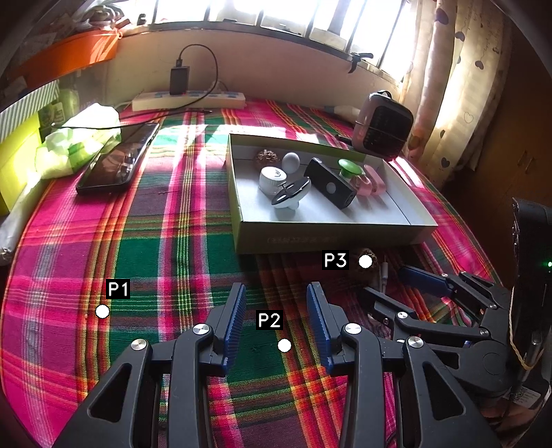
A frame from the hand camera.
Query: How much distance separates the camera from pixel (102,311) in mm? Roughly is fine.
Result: 103 mm from the camera.
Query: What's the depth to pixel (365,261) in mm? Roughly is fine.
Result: Maybe 156 mm.
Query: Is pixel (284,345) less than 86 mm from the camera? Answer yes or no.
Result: No.
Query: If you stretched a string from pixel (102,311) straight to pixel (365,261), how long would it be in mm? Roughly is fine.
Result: approx 200 mm
